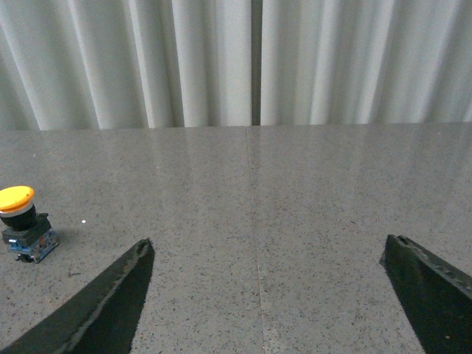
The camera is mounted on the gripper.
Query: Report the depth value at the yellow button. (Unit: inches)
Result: 11.4in.
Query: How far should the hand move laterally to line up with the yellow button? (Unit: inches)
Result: 8.9in to the left.
